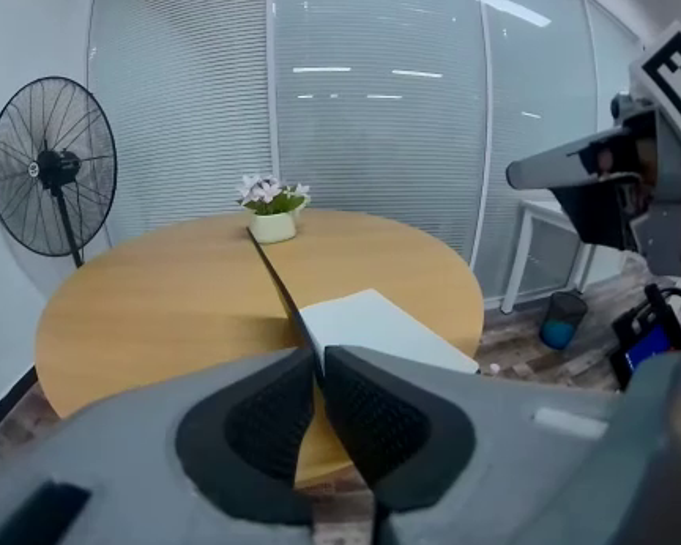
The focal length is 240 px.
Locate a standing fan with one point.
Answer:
[52,170]

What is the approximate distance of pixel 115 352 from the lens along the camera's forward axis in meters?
0.242

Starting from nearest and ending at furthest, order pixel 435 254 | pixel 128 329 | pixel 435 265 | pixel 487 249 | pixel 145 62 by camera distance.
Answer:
pixel 128 329 → pixel 435 265 → pixel 435 254 → pixel 145 62 → pixel 487 249

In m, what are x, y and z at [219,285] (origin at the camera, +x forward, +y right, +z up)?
(0.417, -0.225, -0.031)

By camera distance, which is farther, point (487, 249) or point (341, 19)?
point (487, 249)

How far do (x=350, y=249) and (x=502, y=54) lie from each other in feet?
4.600

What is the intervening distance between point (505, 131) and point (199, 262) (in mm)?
1542

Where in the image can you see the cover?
[281, 289]

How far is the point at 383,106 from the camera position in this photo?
925 mm

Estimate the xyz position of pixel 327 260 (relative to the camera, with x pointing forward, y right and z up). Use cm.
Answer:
(53.3, -3.0, 2.6)

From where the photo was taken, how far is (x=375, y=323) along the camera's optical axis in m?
0.332

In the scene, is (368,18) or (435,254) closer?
(435,254)

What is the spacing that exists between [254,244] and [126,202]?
102.5 cm

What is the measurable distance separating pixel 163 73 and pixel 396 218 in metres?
1.391

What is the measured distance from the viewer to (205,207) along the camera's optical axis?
1.033 meters

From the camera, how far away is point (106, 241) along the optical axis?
1.037 meters

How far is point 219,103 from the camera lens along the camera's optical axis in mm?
816

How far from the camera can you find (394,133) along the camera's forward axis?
0.989 meters

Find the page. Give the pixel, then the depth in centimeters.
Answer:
(379, 325), 32.9 centimeters

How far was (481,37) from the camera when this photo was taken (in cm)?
77.8
